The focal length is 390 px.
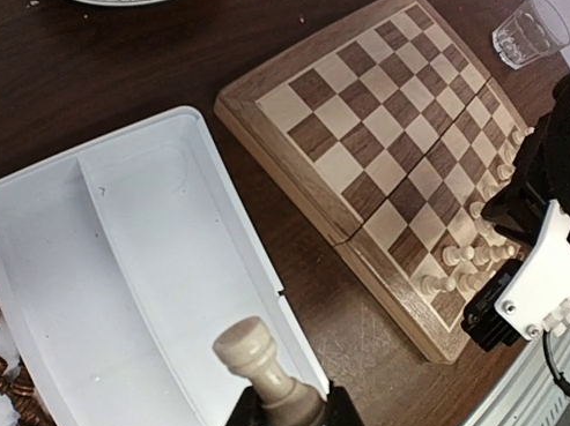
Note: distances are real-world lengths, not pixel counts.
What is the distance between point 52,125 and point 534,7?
0.547m

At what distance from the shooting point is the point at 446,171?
0.328 m

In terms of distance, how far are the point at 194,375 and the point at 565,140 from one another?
24.8 cm

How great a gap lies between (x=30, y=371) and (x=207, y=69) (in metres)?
0.255

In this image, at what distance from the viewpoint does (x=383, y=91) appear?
323mm

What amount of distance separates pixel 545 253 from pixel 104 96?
312mm

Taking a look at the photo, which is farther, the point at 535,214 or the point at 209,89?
the point at 209,89

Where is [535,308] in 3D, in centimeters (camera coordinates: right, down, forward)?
(14.0, 5.5, 18.3)

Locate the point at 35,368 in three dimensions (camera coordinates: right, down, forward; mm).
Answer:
(-151, 95, 191)

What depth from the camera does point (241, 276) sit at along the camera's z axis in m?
0.269

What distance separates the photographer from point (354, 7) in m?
0.373

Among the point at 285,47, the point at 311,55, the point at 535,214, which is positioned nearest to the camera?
the point at 535,214

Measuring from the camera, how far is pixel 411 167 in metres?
0.314

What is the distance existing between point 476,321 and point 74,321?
0.816 feet

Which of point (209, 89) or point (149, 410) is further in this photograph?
point (209, 89)

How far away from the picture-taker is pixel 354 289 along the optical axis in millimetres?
300

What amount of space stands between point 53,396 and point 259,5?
36.0cm

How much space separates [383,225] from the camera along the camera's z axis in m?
0.291

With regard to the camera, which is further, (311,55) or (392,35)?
(392,35)

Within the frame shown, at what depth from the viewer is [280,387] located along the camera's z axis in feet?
0.274

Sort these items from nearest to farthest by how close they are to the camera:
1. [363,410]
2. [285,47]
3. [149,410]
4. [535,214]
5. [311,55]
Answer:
1. [535,214]
2. [149,410]
3. [363,410]
4. [311,55]
5. [285,47]

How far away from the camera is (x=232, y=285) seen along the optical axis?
26.6cm

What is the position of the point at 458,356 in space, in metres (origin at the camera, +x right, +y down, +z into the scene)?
(0.160, 0.134, 0.321)
